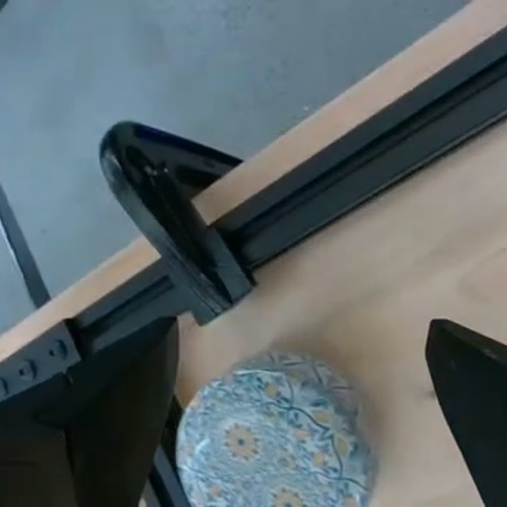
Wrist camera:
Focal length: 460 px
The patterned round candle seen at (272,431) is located 1.8 inches from the end effector's fingertips.
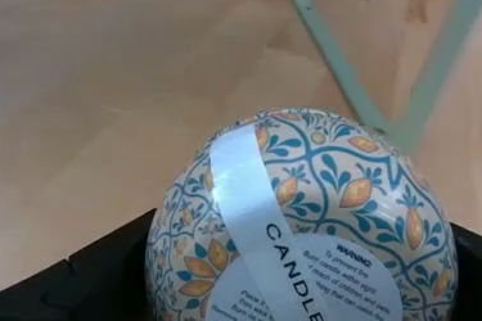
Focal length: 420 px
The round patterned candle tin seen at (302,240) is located 1.5 inches from the end effector's fingertips.
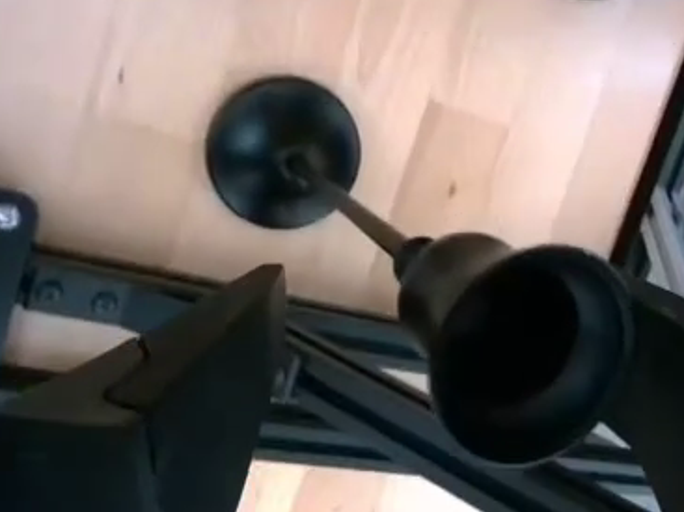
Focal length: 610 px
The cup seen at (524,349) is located 0.9 inches from the end effector's fingertips.
